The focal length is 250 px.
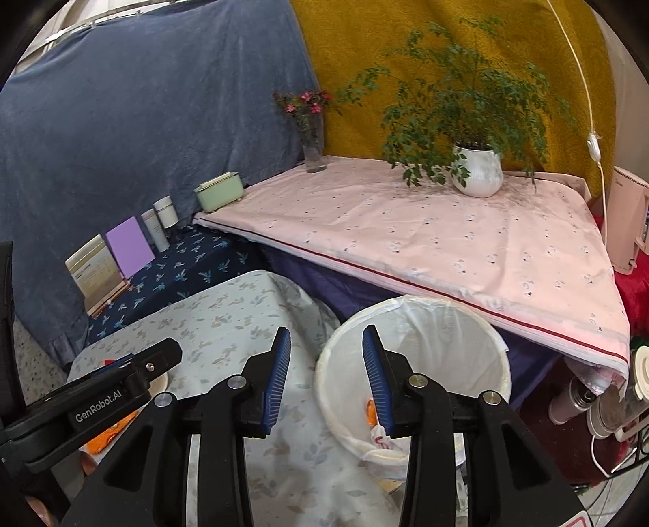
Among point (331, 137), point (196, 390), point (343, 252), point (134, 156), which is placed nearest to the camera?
point (196, 390)

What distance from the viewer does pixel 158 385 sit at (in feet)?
1.057

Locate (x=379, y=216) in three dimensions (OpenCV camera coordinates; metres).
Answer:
(0.127, -0.135, 0.585)

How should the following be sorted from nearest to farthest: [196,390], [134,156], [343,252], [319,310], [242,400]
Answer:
[242,400] < [196,390] < [343,252] < [319,310] < [134,156]

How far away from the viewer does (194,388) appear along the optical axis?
1.054ft

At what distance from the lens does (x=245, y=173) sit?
1.107m

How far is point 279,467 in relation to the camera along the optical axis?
8.42 inches

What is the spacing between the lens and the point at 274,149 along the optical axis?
44.95 inches

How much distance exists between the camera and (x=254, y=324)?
41.6 cm

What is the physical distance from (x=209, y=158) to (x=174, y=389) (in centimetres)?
98.6

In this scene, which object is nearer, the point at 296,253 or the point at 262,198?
the point at 296,253

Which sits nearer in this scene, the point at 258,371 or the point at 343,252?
the point at 258,371

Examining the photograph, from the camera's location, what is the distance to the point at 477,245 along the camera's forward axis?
1.348ft

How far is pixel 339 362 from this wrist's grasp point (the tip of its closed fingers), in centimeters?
23.3

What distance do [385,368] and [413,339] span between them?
13.85 inches

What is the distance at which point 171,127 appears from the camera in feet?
2.531

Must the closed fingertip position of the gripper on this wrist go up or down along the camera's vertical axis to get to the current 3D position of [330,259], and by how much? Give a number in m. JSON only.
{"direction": "up", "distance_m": 0.062}

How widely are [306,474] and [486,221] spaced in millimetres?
571

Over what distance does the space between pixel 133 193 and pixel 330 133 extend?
3.154 feet

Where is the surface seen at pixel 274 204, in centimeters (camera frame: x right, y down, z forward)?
(-17.5, -22.9, 81.9)

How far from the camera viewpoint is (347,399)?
33.6cm

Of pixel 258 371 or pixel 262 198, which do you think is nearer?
pixel 258 371

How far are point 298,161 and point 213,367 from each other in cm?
119.0

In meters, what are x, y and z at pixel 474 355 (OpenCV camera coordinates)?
(0.223, 0.125, 0.318)

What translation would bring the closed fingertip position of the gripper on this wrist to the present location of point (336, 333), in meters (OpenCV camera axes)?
(0.013, 0.049, 0.220)

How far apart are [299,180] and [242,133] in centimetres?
37.2

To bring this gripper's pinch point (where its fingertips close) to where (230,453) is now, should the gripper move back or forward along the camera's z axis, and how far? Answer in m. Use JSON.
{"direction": "back", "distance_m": 0.080}
